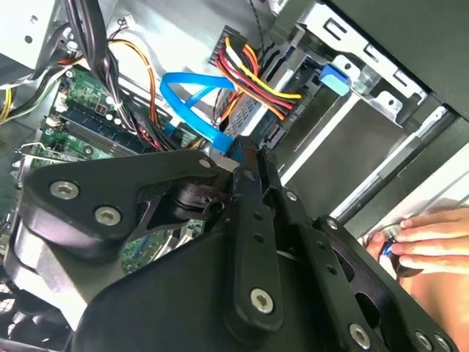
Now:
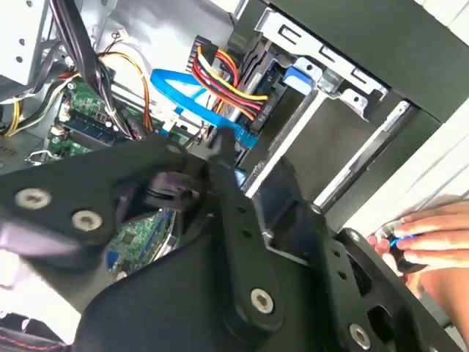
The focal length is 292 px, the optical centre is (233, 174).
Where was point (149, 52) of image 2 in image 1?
[155, 42]
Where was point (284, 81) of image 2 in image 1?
[321, 79]
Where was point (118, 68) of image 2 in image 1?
[121, 57]
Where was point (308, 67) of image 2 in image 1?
[347, 66]
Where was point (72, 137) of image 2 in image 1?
[67, 129]
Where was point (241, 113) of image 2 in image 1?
[269, 111]
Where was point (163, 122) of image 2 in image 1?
[170, 117]
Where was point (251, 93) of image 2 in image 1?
[280, 91]
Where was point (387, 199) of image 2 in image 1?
hidden
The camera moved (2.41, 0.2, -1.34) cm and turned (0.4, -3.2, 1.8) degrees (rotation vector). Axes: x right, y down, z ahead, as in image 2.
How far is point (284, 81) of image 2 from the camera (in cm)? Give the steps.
In image 1: (321, 79)
Lens distortion: small
Corrected for the turn = (321, 79) rotated by (-0.4, 3.2, -1.8) degrees = (336, 77)
Disparity in x = 336 − 284 = 52 px
Pixels from centre = 336 − 233 = 103 px
Depth = (focal length × move right − pixels from centre × move ahead) / disparity = (292 × 2.41 − 103 × (-1.34)) / 52 = (703.72 − (-138.02)) / 52 = 841.74 / 52 = 16.2 cm
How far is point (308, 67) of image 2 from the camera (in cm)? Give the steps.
In image 1: (347, 66)
Lens distortion: small
Corrected for the turn = (347, 66) rotated by (-0.4, 3.2, -1.8) degrees = (362, 62)
Disparity in x = 362 − 308 = 54 px
Pixels from centre = 362 − 233 = 129 px
Depth = (focal length × move right − pixels from centre × move ahead) / disparity = (292 × 2.41 − 129 × (-1.34)) / 54 = (703.72 − (-172.86)) / 54 = 876.58 / 54 = 16.2 cm
